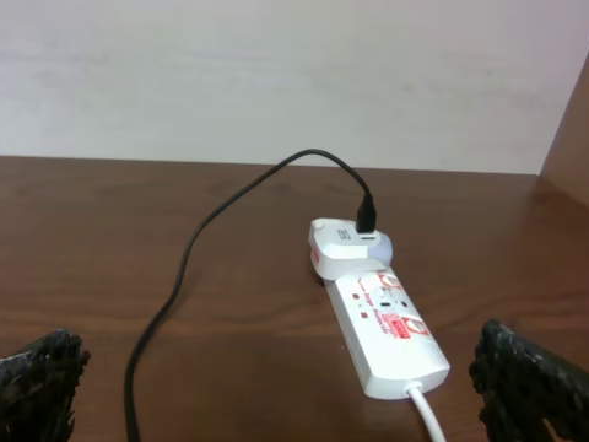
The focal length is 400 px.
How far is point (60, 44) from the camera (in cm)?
51.8
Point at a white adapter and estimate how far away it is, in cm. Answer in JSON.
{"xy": [400, 362], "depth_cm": 27.6}
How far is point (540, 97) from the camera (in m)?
0.626
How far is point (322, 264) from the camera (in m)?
0.355
